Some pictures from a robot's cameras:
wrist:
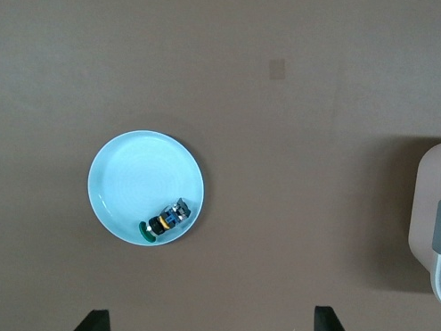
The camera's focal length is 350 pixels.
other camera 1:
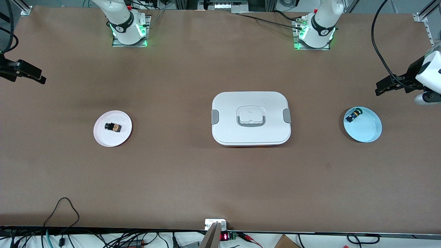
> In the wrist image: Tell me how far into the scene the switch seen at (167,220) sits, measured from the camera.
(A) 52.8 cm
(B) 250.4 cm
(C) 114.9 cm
(A) 52.8 cm
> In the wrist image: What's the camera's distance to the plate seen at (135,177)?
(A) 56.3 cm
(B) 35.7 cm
(A) 56.3 cm
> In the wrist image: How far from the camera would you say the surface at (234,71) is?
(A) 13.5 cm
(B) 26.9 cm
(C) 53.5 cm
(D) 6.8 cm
(C) 53.5 cm
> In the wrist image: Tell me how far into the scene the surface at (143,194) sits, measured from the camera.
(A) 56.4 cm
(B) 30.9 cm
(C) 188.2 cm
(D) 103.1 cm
(A) 56.4 cm
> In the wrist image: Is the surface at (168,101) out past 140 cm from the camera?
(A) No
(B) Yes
(A) No
